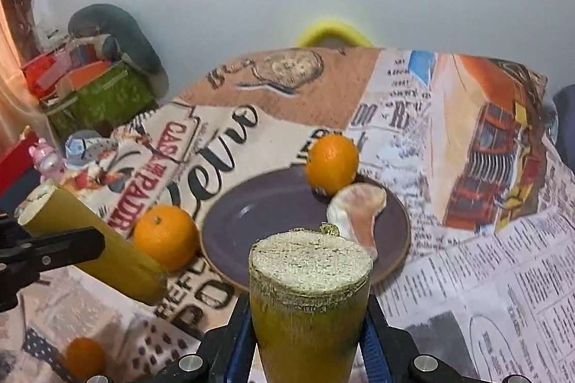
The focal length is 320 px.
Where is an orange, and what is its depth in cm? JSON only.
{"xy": [332, 165], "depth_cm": 30.7}
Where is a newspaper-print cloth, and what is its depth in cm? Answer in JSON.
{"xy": [506, 284], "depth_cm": 22.3}
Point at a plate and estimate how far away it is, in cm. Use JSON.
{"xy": [275, 202], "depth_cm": 33.5}
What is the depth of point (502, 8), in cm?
82.4
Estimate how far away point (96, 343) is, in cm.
22.7
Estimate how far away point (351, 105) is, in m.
0.46
